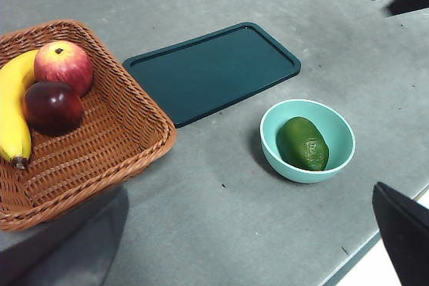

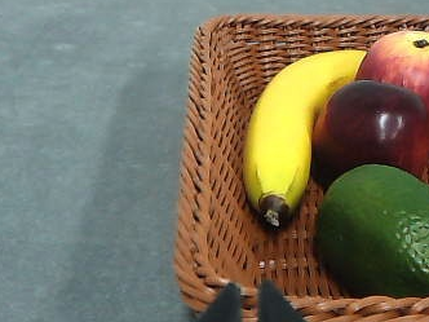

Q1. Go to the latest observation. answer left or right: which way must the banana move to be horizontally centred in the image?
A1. left

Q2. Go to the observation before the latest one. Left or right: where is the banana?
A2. left

